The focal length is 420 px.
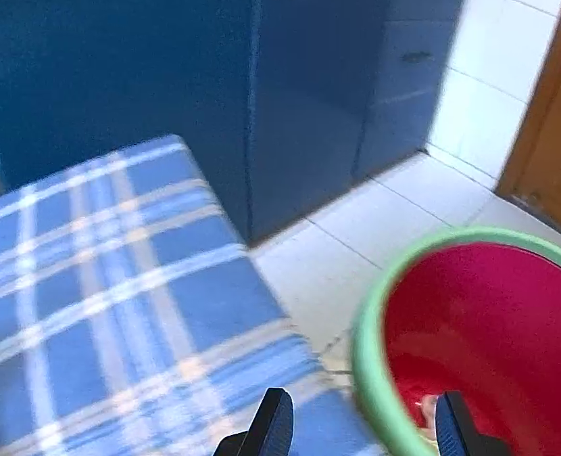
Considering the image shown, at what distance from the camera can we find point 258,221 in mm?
992

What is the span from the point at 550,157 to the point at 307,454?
1248mm

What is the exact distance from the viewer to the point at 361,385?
0.211 m

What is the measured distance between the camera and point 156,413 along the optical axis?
0.606 ft

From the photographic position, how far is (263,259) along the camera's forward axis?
3.358 feet

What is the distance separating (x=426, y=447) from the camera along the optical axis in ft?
0.569

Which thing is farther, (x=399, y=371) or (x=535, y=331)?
(x=399, y=371)

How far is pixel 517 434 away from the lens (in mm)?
355

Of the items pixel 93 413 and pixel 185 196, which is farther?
pixel 185 196

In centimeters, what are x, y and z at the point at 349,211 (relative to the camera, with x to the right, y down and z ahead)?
(19.2, -4.8, 117.0)

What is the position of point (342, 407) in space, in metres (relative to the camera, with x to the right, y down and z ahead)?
(0.028, 0.086, 0.186)

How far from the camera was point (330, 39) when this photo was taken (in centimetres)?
82.2

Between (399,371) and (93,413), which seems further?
(399,371)

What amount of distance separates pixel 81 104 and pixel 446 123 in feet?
3.789

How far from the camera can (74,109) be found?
0.538m

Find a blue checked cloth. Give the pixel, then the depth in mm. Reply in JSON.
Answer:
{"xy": [105, 302], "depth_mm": 235}

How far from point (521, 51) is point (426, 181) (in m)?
0.530

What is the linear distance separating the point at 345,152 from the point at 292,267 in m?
0.341
